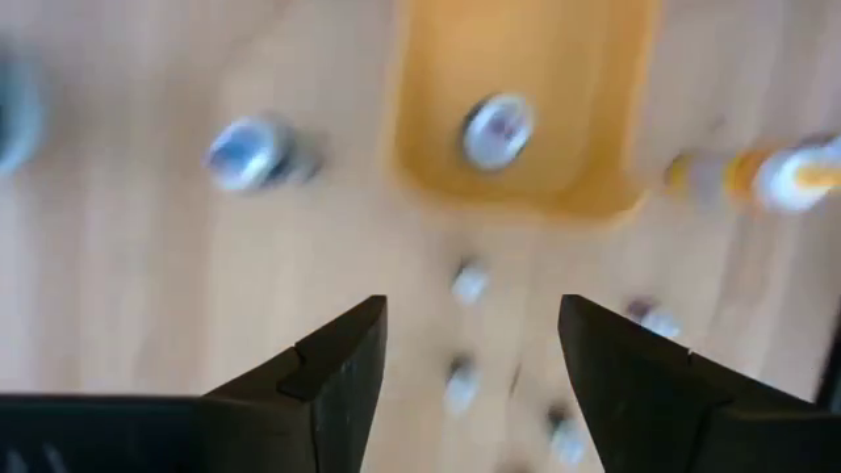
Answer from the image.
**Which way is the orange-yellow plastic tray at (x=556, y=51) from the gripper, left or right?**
Right!

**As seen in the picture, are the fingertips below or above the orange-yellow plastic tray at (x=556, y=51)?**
Below.

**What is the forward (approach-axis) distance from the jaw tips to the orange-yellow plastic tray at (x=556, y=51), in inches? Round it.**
Approximately 9 inches.

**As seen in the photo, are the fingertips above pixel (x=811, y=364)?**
Yes.

